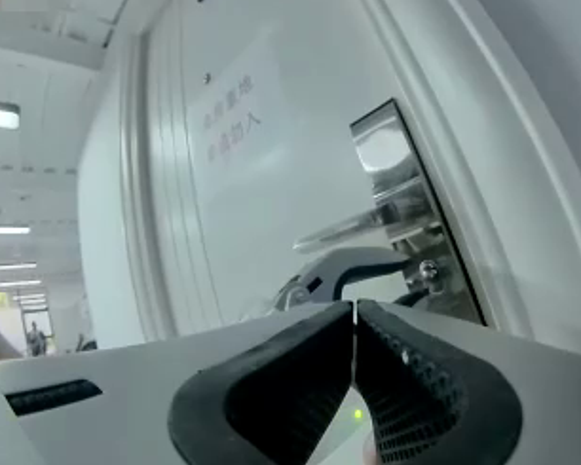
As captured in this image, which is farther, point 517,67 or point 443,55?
point 443,55

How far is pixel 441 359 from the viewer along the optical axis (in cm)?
6.8

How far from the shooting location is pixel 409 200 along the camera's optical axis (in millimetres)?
293

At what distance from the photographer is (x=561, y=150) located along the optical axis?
0.481ft

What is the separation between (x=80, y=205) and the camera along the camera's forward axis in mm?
1779

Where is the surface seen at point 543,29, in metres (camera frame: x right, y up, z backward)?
(0.220, 0.169, -0.147)

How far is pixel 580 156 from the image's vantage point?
0.154 m

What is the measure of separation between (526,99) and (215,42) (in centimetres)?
64.1

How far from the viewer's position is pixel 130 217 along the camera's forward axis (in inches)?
33.41

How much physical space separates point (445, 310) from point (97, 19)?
209.6 cm

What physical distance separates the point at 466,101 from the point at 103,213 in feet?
4.775

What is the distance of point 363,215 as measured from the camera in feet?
1.105

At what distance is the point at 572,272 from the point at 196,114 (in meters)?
0.711

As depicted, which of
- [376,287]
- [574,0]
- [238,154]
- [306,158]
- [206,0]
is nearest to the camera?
[574,0]

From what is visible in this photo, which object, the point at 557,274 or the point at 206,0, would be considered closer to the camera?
the point at 557,274

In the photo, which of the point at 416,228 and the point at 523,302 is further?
the point at 416,228

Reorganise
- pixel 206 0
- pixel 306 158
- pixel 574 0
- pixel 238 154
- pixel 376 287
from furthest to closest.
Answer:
pixel 206 0 > pixel 238 154 > pixel 306 158 > pixel 376 287 > pixel 574 0

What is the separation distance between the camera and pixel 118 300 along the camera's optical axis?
1.164m

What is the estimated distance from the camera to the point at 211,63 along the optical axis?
577mm

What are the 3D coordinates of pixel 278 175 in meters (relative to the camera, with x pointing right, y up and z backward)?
(-0.020, 0.087, -0.443)

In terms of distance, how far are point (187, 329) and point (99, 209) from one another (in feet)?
3.081

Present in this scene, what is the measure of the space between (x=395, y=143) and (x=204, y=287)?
51.9 cm

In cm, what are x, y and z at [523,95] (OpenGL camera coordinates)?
(17.8, 9.8, -15.8)
